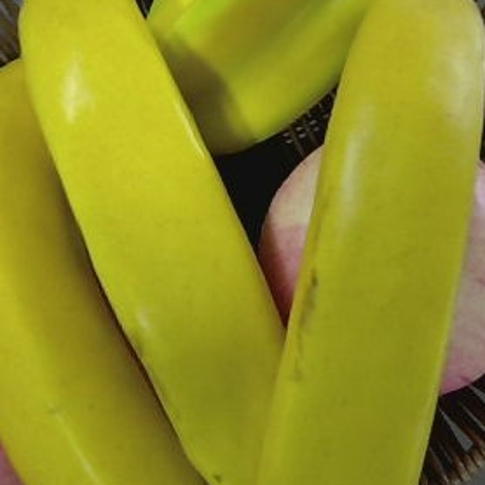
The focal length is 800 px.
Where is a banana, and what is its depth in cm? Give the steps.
Location: (370, 320)
Opposite edges: (298, 282), (450, 312)
Apparent size = √((450 − 298)² + (312 − 282)²) = 155 px
Physical size ≈ 3.6 cm
Distance from the camera = focal length × physical size ÷ apparent size = 800 × 3.6 ÷ 155 = 18.6 cm
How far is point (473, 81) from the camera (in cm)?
20.3
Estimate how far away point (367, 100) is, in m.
0.193
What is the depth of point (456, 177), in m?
0.190
